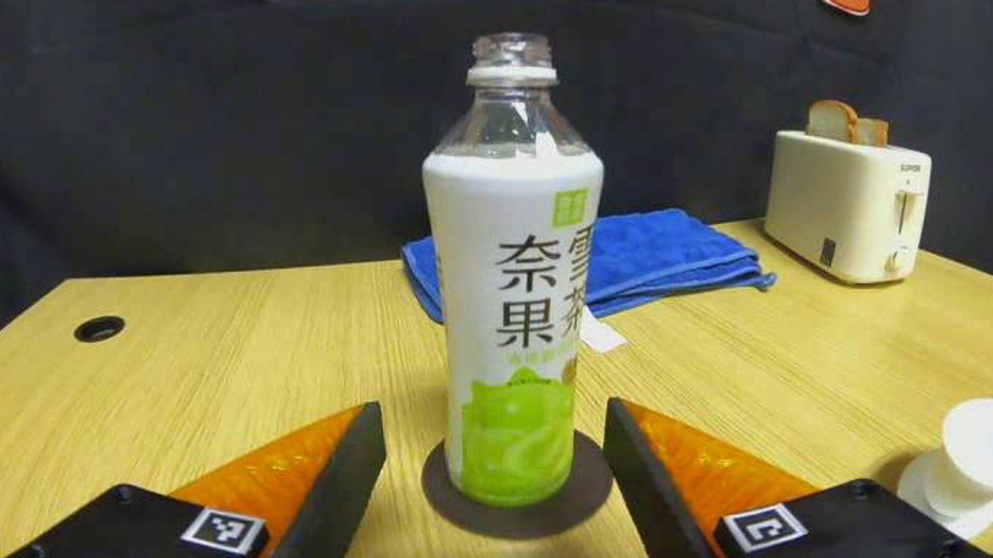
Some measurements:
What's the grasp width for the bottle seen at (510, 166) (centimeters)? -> about 4.6 cm
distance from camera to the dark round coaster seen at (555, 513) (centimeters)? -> about 16.5 cm
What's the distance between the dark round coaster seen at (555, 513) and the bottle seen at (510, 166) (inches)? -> about 6.7 in
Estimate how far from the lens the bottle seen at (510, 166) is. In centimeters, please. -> about 12.2 cm
